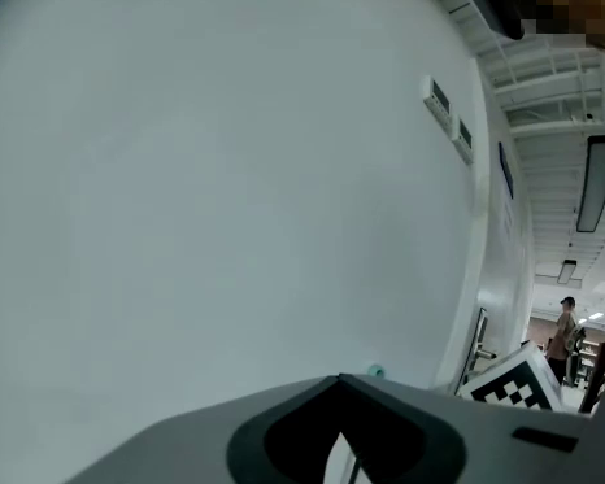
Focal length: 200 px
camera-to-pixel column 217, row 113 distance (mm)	150
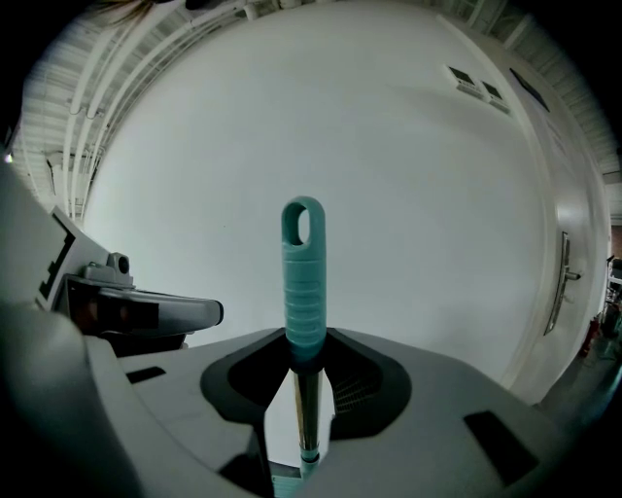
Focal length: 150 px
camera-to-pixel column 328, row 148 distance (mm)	199
